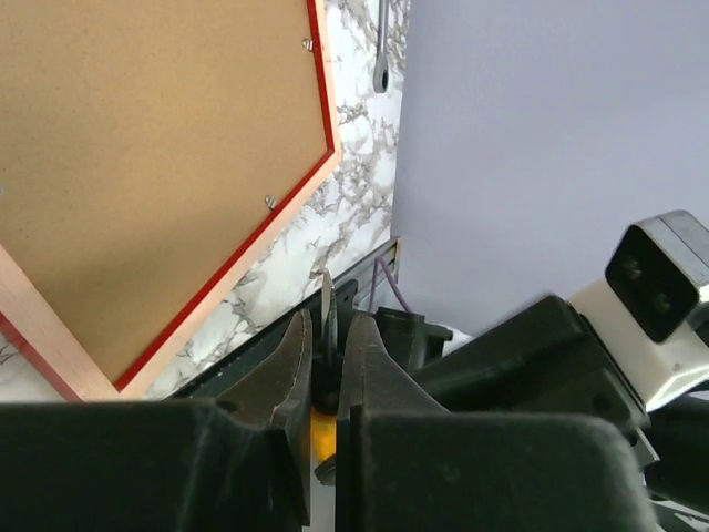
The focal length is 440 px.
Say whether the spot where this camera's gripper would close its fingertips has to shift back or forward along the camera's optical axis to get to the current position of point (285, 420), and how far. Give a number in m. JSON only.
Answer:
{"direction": "back", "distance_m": 0.085}

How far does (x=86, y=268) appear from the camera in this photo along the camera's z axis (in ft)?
0.722

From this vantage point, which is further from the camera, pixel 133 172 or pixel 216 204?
pixel 216 204

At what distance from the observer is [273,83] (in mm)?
342

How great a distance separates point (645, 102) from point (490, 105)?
207mm

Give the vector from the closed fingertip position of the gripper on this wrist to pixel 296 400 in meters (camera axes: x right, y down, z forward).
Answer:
(-0.005, 0.004, -0.072)

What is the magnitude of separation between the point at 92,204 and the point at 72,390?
94 mm

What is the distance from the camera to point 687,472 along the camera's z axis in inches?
8.23

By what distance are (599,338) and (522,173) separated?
53.6 cm

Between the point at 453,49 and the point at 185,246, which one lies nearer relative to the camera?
the point at 185,246

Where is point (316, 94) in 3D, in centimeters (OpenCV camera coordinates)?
(-3.9, -16.7, 40.9)

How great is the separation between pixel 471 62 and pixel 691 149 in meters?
0.328

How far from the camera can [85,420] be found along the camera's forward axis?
0.033 meters

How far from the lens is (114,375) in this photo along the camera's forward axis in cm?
24.7

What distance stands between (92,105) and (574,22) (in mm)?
638

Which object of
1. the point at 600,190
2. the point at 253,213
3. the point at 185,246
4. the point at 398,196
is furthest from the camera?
the point at 398,196

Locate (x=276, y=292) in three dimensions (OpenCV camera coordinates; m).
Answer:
(-0.080, 0.020, 0.430)

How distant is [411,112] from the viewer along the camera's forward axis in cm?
70.2

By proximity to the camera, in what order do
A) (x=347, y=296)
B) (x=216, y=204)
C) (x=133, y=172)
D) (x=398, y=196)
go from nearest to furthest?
(x=133, y=172) < (x=216, y=204) < (x=347, y=296) < (x=398, y=196)

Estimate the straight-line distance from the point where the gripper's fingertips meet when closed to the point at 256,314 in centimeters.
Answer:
26.8

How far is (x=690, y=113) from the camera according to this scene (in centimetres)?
57.5

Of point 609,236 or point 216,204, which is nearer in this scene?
point 216,204

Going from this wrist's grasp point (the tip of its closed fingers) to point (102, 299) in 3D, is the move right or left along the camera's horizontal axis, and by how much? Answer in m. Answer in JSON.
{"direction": "left", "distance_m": 0.131}

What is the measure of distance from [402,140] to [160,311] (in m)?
0.547

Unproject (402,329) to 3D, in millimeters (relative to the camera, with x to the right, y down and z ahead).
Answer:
(49, 64, 475)

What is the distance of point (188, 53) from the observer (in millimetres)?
257

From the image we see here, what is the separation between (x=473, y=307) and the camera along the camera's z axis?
2.571 feet
